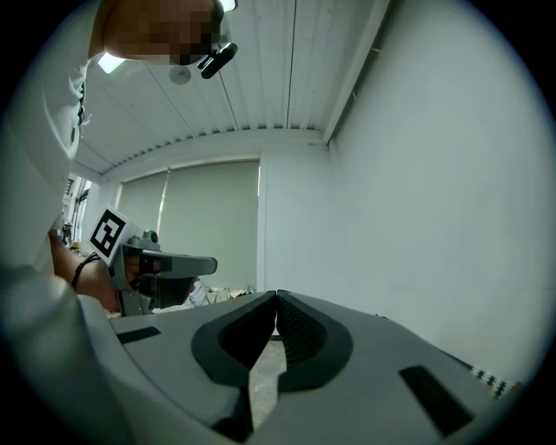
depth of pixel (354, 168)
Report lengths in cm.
About 141.1 cm.

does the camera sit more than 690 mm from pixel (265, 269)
Yes.

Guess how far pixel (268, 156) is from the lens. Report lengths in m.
About 1.958 m.

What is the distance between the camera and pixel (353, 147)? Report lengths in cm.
About 140.7 cm.

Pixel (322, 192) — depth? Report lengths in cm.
About 183.9 cm.

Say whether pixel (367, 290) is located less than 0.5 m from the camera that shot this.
No.

